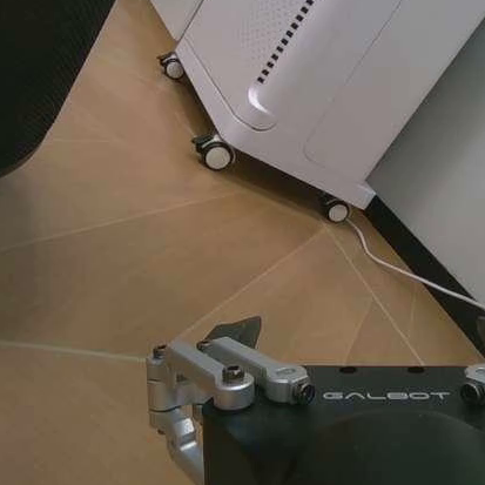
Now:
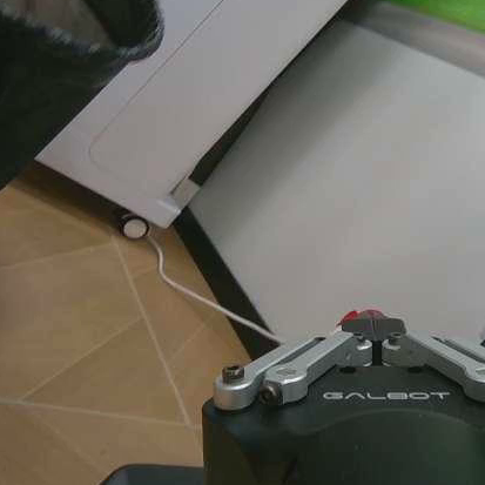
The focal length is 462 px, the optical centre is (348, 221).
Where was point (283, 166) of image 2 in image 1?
[461, 135]
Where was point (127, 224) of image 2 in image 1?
[331, 210]
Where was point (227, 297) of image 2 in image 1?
[423, 270]
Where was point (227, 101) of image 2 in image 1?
[417, 82]
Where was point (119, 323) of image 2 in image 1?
[361, 305]
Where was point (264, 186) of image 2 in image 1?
[444, 157]
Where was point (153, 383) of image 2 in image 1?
[405, 359]
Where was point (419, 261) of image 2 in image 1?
out of view
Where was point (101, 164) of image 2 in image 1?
[313, 159]
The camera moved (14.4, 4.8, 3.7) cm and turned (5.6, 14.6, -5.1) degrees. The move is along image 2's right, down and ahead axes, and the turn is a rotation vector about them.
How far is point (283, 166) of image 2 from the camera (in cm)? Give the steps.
Same point in image 1: (461, 135)
Lens distortion: small
With the camera's turn undone = (461, 135) rotated by (-5.6, -14.6, 5.1) degrees = (345, 188)
Disparity in x = 345 - 283 = 62 px
Pixels from centre = 345 - 348 = -3 px
Depth = (focal length × move right - pixels from centre × move ahead) / disparity = (462 × 14.4 - (-3) × 3.7) / 62 = (6652.8 - (-11.1)) / 62 = 6663.9 / 62 = 107.5 cm
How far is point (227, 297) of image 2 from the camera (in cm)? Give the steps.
Same point in image 1: (423, 270)
Lens distortion: small
With the camera's turn undone = (423, 270) rotated by (-5.6, -14.6, 5.1) degrees = (298, 317)
Disparity in x = 298 - 227 = 71 px
Pixels from centre = 298 - 348 = -50 px
Depth = (focal length × move right - pixels from centre × move ahead) / disparity = (462 × 14.4 - (-50) × 3.7) / 71 = (6652.8 - (-185)) / 71 = 6837.8 / 71 = 96.3 cm
